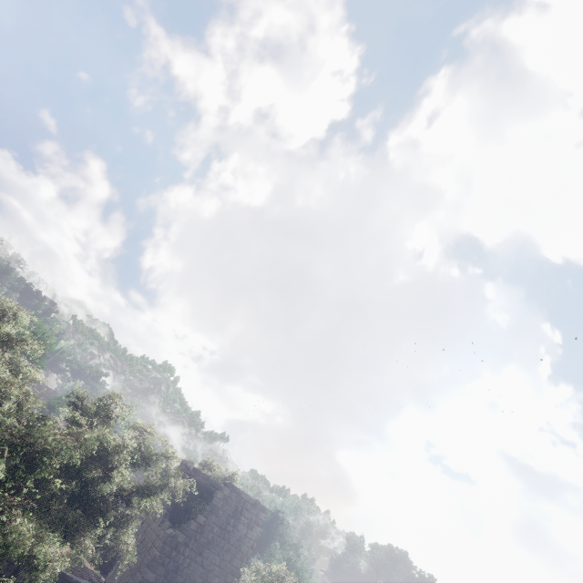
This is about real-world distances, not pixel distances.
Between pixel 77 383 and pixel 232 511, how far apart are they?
215ft

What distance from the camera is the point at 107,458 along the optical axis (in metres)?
11.2

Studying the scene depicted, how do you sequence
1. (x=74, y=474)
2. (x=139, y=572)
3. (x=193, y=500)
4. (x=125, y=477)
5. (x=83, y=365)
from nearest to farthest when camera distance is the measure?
(x=74, y=474) → (x=125, y=477) → (x=139, y=572) → (x=193, y=500) → (x=83, y=365)

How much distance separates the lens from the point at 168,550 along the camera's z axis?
17.7 m

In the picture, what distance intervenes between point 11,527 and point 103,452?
436cm

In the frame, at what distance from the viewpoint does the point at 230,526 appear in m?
20.0

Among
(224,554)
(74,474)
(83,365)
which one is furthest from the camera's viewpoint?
(83,365)

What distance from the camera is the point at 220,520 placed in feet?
65.1

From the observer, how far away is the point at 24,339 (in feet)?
46.8

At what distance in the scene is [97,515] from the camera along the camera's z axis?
11.6 metres

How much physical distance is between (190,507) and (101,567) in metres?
10.8

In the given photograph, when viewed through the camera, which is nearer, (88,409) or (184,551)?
(88,409)

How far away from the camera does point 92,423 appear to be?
12586mm

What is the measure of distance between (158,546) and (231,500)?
4860mm

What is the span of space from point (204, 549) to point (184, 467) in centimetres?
600

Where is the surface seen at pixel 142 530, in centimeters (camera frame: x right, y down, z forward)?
(-1073, 1723, 2100)

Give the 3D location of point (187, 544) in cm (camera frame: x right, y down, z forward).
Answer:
(-655, 1588, 1831)

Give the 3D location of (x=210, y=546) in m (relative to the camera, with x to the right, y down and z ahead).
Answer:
(-5.25, 16.58, 18.98)

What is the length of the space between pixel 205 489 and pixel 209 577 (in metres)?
5.77

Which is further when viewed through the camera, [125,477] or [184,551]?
[184,551]

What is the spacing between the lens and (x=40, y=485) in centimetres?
947

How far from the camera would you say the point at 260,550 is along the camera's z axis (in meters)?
39.5

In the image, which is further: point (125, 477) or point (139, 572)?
point (139, 572)
